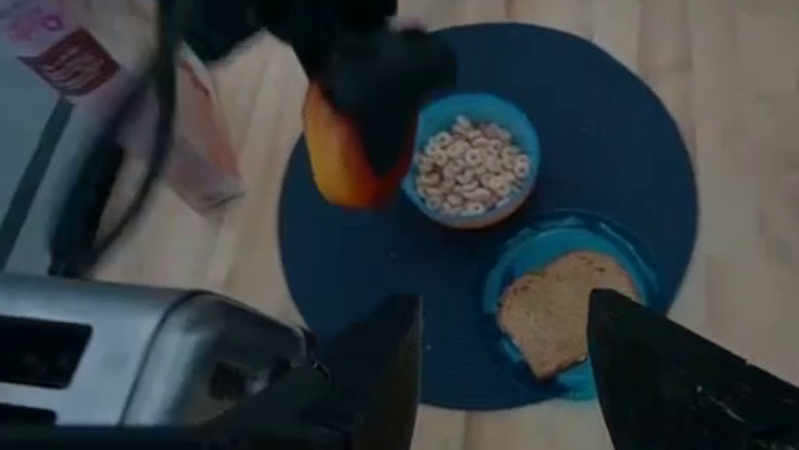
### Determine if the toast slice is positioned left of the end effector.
No

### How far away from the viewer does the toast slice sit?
48 centimetres

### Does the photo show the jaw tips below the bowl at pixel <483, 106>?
Yes

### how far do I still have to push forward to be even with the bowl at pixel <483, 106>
43 centimetres

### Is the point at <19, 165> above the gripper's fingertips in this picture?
Yes

